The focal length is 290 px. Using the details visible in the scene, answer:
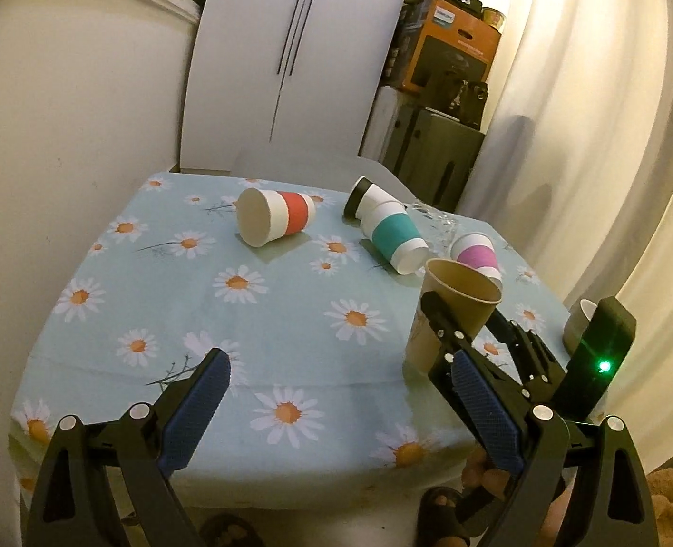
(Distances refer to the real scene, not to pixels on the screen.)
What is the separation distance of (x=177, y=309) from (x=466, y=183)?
4.208 feet

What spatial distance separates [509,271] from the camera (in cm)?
50.0

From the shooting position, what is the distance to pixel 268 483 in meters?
0.164

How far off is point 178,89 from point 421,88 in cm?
118.1

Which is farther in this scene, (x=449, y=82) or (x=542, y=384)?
(x=449, y=82)

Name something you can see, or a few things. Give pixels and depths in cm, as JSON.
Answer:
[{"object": "beige mug", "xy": [579, 324], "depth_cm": 32.2}, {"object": "black-banded cup", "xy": [365, 198], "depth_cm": 45.0}, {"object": "red-banded cup", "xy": [274, 219], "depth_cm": 33.6}, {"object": "teal-banded cup", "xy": [396, 238], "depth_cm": 37.8}, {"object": "pink-banded cup", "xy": [479, 257], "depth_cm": 38.0}]

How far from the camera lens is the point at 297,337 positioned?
268mm

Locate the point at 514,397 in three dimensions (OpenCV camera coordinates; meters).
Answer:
(0.055, 0.039, 0.073)

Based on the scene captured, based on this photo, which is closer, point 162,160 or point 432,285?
point 432,285

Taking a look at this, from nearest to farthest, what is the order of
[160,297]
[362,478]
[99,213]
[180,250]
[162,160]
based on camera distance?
[362,478]
[160,297]
[180,250]
[99,213]
[162,160]

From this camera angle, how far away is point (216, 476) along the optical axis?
0.153 metres

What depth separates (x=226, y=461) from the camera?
161 mm

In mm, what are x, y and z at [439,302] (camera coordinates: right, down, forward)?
(76, 22, 208)

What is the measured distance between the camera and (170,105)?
1.064m

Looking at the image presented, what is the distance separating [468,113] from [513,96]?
231mm

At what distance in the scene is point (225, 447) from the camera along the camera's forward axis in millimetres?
169

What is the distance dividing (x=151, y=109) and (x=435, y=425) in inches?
52.30

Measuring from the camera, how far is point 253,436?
182 millimetres
